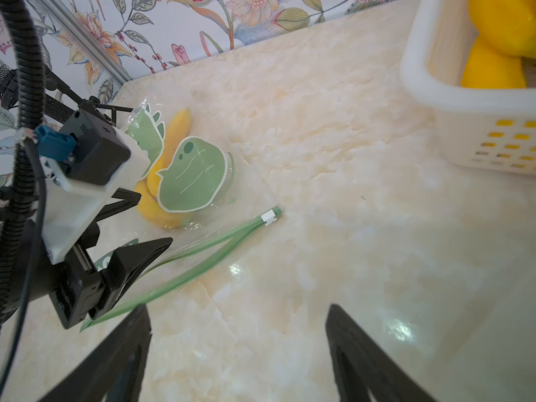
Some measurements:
Sideways distance, fingertips to the basket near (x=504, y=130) in centimeters? A rough figure will do. Write numbers in words.
right sixteen centimetres
i need the depth for the basket
Measure in centimeters. A rough figure will do. Write numbers in words.
fourteen centimetres
